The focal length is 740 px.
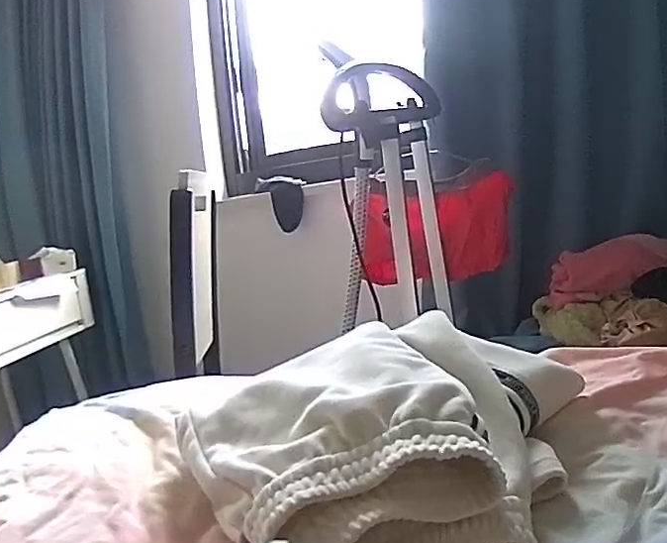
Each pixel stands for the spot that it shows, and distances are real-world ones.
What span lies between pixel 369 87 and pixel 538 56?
572 millimetres

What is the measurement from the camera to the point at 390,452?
405mm

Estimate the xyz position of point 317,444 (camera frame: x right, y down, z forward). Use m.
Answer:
(-0.012, 0.106, 0.452)

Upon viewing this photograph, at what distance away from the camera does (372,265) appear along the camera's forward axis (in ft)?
4.886

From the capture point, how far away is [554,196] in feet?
5.658

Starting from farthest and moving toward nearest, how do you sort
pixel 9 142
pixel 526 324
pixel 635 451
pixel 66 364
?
pixel 9 142, pixel 66 364, pixel 526 324, pixel 635 451

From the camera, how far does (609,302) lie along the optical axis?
1.438 meters

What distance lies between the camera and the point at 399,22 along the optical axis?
77.29 inches

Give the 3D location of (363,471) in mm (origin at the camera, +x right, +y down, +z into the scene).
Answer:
(15, 111, 404)

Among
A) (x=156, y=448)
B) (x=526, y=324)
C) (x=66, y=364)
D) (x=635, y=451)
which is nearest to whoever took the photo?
(x=635, y=451)

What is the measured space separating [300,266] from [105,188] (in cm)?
68.7

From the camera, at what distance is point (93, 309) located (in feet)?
7.136

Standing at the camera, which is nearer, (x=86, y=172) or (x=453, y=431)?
(x=453, y=431)

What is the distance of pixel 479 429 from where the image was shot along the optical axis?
1.435 ft

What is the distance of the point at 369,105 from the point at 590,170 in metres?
0.655

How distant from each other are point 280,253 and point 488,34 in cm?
83.6

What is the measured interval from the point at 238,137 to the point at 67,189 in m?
0.652

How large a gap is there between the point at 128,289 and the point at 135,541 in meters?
1.753

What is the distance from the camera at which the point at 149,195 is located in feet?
7.477

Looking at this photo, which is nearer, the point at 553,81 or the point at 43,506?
the point at 43,506

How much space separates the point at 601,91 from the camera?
5.485ft

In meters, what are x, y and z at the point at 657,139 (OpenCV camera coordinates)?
(0.753, -0.336, 1.629)

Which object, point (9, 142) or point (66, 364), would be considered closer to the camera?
point (66, 364)
